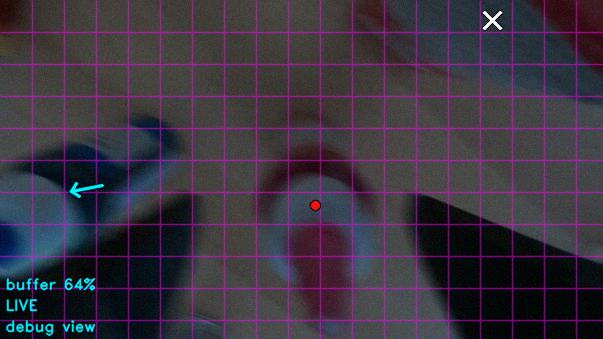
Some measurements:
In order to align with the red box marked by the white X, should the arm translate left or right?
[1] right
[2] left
1
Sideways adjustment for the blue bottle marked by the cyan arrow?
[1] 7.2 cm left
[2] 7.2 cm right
1
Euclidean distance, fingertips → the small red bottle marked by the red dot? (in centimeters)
3.0 cm.
